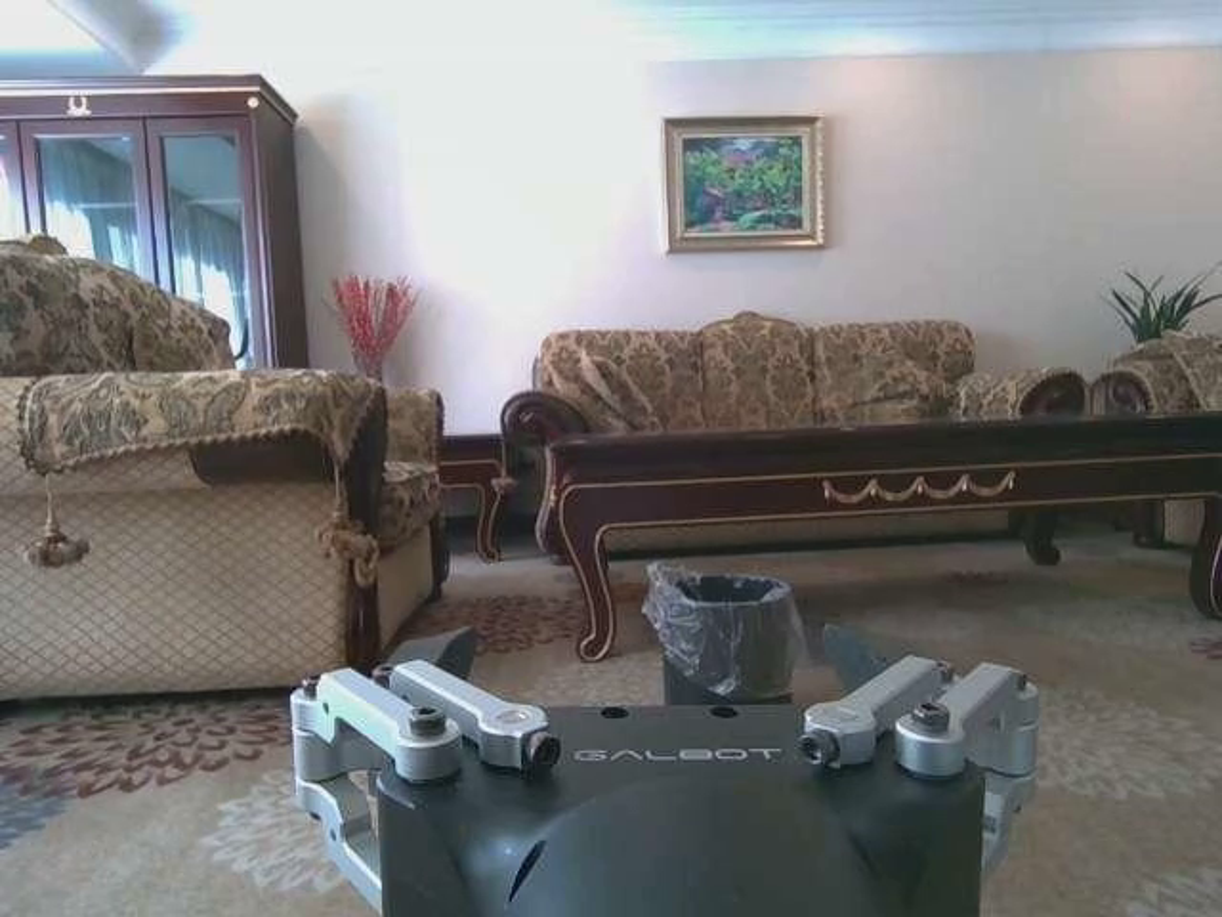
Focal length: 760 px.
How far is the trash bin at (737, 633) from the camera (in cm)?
122.2
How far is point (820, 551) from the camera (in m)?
2.968
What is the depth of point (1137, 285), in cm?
371.4
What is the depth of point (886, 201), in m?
3.796
